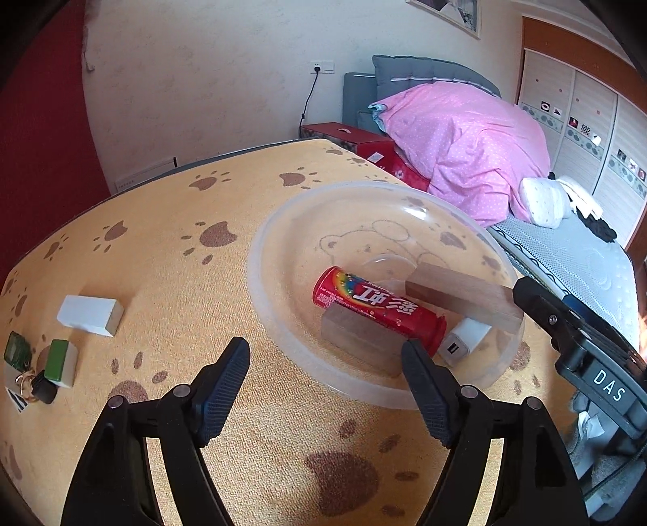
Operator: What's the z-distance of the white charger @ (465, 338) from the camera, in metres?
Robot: 0.139 metres, roughly.
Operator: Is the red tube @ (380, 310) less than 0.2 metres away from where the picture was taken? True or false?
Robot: True.
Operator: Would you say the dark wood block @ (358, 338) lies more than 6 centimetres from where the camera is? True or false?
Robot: True.
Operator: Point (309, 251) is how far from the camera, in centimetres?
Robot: It's about 22.6 centimetres away.
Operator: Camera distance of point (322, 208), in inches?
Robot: About 9.8 inches.
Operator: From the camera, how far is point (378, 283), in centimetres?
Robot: I'd say 20.5 centimetres.
